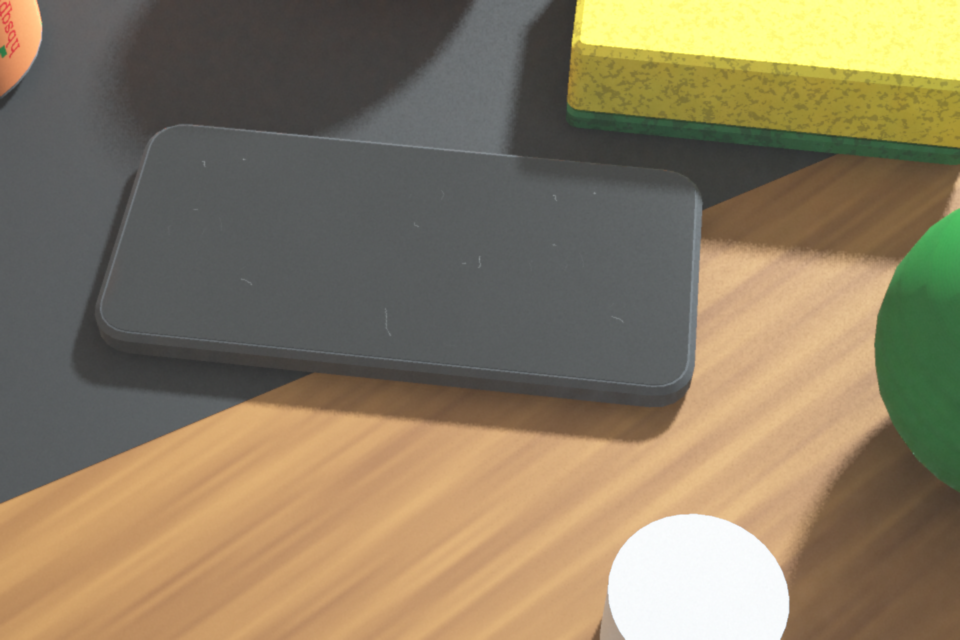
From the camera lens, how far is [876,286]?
15.92 inches

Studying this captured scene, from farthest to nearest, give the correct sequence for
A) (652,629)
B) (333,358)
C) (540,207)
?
1. (540,207)
2. (333,358)
3. (652,629)

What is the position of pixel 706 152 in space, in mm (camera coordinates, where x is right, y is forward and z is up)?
(60, 429, 45)

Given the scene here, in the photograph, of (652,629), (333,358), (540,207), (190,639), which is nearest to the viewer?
(652,629)

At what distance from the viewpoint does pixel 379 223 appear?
15.87 inches

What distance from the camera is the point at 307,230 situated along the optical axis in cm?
40.1

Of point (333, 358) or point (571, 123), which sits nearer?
point (333, 358)

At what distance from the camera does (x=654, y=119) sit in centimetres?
42.8

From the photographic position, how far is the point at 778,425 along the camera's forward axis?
0.380 metres

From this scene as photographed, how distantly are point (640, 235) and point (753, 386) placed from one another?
1.87 inches

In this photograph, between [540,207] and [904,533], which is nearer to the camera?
[904,533]

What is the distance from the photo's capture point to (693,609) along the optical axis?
32.7cm

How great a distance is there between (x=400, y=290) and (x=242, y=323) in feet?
0.127

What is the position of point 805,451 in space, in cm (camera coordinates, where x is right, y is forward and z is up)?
(7.6, 37.6, -3.1)

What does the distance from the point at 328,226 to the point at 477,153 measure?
45mm

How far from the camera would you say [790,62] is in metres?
0.407

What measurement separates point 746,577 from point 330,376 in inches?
4.45

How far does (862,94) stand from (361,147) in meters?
0.129

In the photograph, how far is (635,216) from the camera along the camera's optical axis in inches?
15.96

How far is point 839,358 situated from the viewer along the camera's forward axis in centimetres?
39.1

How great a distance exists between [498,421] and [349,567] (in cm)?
5.1

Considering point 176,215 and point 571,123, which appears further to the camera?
point 571,123

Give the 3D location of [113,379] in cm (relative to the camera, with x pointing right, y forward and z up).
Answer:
(-8.7, 38.5, -1.4)
